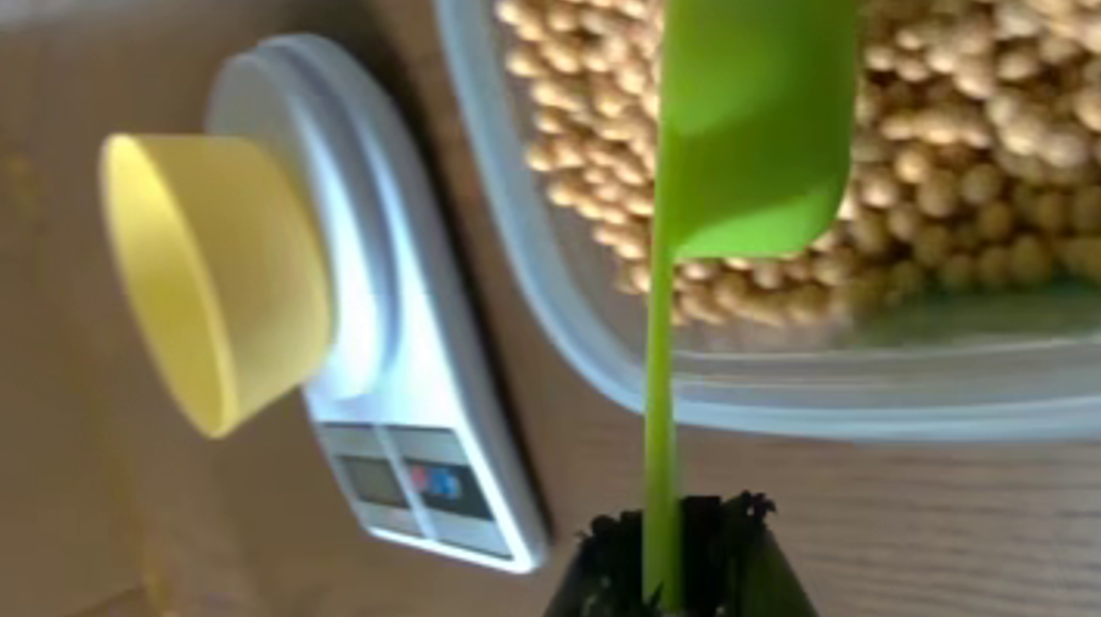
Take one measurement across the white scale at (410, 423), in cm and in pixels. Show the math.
Physical size ≈ 21.7 cm
Opposite edges: (277, 37), (462, 560)
Size in pixels = √((462 − 277)² + (560 − 37)²) = 555 px
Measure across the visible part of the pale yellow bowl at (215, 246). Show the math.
Physical size ≈ 9.8 cm
Opposite edges: (171, 136), (275, 395)
Size in pixels = √((275 − 171)² + (395 − 136)²) = 279 px
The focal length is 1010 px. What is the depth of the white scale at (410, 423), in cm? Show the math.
Depth = focal length × physical size ÷ size in pixels = 1010 × 21.7 ÷ 555 = 39.5 cm
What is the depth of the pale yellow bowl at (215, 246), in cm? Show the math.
Depth = focal length × physical size ÷ size in pixels = 1010 × 9.8 ÷ 279 = 35.5 cm
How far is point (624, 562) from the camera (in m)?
0.09
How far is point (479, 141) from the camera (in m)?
0.20
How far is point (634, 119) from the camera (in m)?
0.18
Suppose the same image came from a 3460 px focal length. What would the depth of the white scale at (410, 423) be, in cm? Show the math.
Depth = focal length × physical size ÷ size in pixels = 3460 × 21.7 ÷ 555 = 135.3 cm
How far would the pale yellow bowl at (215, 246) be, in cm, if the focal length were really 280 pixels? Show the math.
Depth = focal length × physical size ÷ size in pixels = 280 × 9.8 ÷ 279 = 9.8 cm
